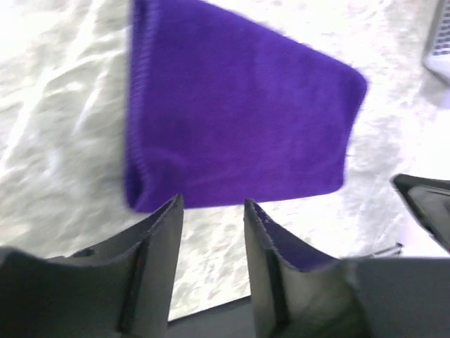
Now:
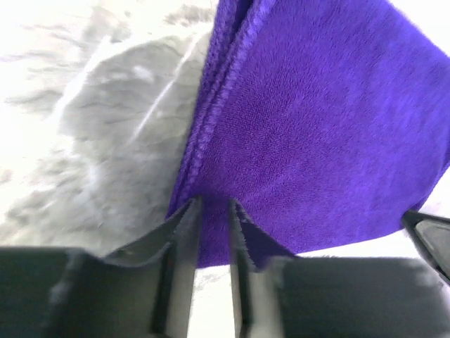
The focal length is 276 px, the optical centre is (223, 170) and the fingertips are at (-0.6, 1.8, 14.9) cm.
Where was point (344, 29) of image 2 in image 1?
[217, 40]
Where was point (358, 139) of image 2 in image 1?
[258, 115]
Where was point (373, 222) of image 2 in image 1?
[295, 181]
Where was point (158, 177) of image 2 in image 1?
[101, 155]
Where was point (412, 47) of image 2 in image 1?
[277, 45]
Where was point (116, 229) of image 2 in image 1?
[75, 196]
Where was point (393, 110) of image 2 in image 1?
[281, 92]
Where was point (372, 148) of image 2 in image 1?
[273, 122]
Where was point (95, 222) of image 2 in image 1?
[59, 191]
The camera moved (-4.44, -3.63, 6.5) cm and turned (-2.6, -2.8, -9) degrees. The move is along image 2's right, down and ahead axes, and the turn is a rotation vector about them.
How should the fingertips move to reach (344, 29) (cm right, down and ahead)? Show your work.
Same point in image 1: (217, 40)
Lens distortion: small
With the camera's turn undone = (217, 40) rotated by (2.6, 2.8, 9) degrees = (252, 26)
Parallax in x = 252 - 344 = -92 px
Pixels from centre = 252 - 223 = 29 px
Depth = (focal length × move right - pixels from centre × move ahead) / parallax = (276 × (-4.44) - 29 × 6.5) / (-92) = (-1225.44 - 188.5) / (-92) = -1413.94 / (-92) = 15.4 cm
Right of the camera = (x - centre x) × depth / focal length = (344 - 223) × 15.4 / 276 = 6.8 cm
Down from the camera = (y - centre y) × depth / focal length = (29 - 170) × 15.4 / 276 = -7.9 cm
From the fingertips = (right, down, depth) - fingertips = (6.8, -7.9, 15.4) - (-0.6, 1.8, 14.9) = (7.4, -9.7, 0.5) cm
Between the fingers? no
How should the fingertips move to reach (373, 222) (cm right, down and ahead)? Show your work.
Same point in image 1: (295, 181)
Lens distortion: small
With the camera's turn undone = (295, 181) rotated by (2.6, 2.8, 9) degrees = (308, 181)
Parallax in x = 308 - 373 = -65 px
Pixels from centre = 308 - 223 = 85 px
Depth = (focal length × move right - pixels from centre × move ahead) / parallax = (276 × (-4.44) - 85 × 6.5) / (-65) = (-1225.44 - 552.5) / (-65) = -1777.94 / (-65) = 27.4 cm
Right of the camera = (x - centre x) × depth / focal length = (373 - 223) × 27.4 / 276 = 14.9 cm
Down from the camera = (y - centre y) × depth / focal length = (222 - 170) × 27.4 / 276 = 5.2 cm
From the fingertips = (right, down, depth) - fingertips = (14.9, 5.2, 27.4) - (-0.6, 1.8, 14.9) = (15.5, 3.4, 12.5) cm
Between the fingers? no
